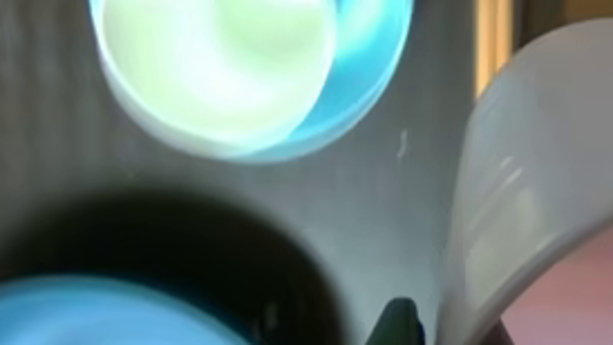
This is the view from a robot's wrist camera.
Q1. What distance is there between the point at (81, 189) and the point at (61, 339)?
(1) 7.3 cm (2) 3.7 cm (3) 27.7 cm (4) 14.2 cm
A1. 1

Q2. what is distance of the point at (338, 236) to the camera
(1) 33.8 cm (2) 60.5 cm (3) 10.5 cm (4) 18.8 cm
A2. 1

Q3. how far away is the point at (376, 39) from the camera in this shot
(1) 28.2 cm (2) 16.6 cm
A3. 1

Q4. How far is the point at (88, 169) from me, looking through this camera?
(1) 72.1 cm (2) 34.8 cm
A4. 2

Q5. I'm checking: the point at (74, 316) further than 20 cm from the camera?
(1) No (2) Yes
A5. 2

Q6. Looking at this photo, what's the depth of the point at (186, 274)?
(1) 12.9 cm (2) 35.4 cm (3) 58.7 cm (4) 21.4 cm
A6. 2

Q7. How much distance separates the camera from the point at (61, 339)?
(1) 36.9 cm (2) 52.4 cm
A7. 1

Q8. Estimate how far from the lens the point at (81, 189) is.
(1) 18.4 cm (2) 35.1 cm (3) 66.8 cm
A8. 2

